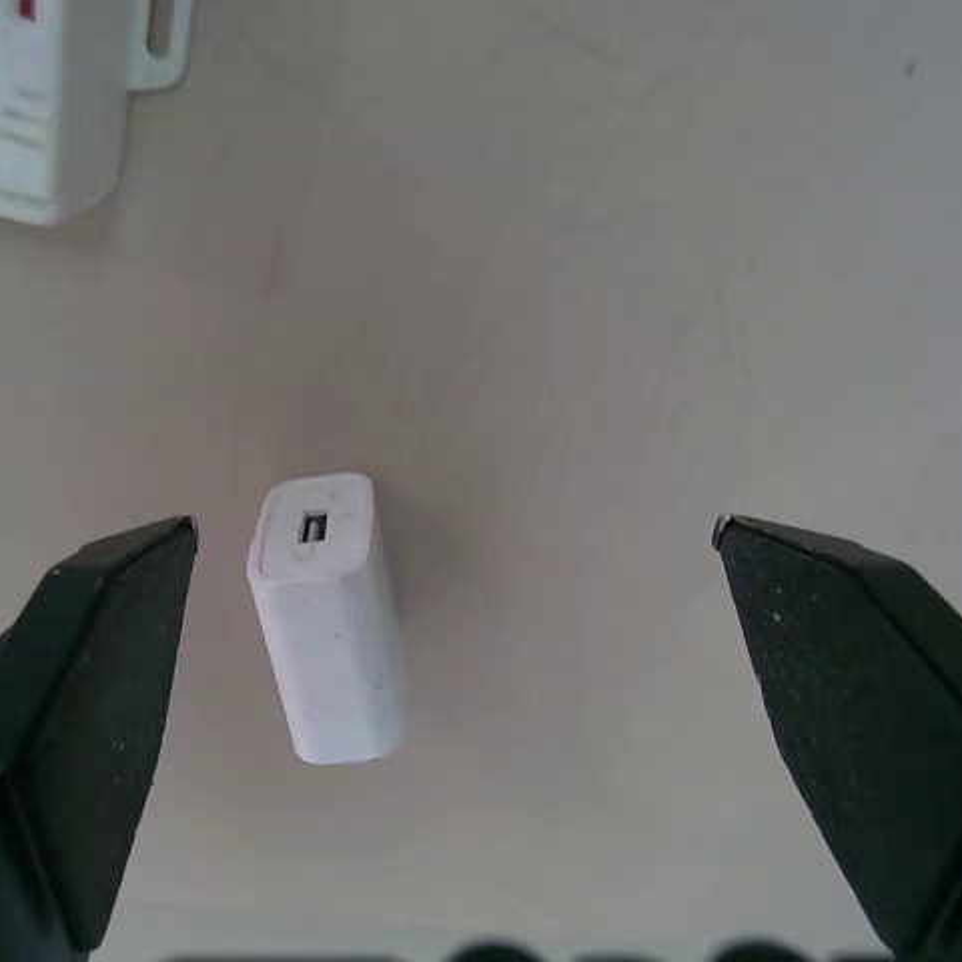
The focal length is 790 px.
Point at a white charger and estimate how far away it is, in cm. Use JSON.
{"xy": [317, 570], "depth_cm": 13.2}
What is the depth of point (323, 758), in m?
0.150
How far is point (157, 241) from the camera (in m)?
0.137
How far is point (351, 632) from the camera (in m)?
0.136
